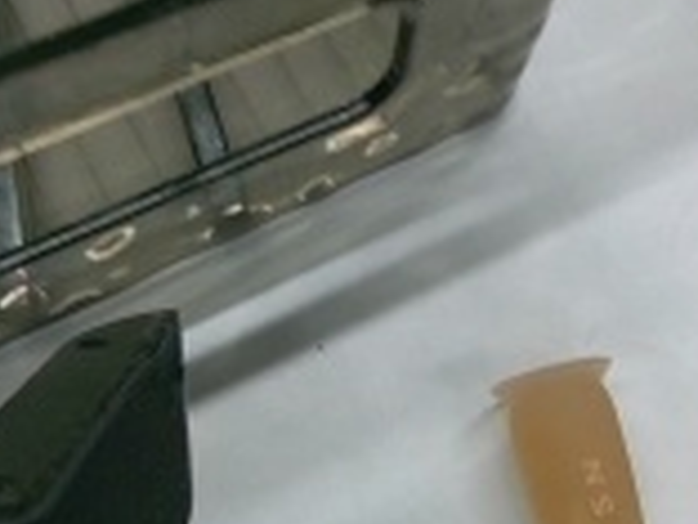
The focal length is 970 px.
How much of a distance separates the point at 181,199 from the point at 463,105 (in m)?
0.06

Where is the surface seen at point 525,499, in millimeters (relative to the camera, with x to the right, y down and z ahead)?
(31, 41, 165)

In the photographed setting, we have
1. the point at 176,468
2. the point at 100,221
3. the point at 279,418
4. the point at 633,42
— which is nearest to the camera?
the point at 176,468

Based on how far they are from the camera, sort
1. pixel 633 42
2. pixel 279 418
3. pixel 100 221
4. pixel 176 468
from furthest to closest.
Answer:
pixel 633 42 → pixel 279 418 → pixel 100 221 → pixel 176 468

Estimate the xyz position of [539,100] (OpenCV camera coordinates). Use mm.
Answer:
(38, -32, 194)

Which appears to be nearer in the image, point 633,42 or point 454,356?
point 454,356

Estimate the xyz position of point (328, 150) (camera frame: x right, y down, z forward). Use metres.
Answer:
(-0.003, -0.018, 0.162)

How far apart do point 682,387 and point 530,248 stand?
3.8 cm

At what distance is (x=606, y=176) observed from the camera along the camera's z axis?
0.19m

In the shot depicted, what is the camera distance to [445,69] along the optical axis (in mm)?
158

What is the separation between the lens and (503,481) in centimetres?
16.6

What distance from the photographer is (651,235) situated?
18.4 centimetres

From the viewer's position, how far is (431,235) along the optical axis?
18.2 centimetres

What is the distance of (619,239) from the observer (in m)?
0.18

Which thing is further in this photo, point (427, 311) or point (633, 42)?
point (633, 42)

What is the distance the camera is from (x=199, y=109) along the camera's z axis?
0.18 meters

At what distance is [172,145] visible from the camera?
184 mm

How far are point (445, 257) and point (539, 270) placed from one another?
0.059 feet

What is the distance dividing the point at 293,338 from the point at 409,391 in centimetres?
2.3

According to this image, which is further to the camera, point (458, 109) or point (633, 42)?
point (633, 42)

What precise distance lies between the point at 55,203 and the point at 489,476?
91mm

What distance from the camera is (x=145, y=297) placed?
0.17 m
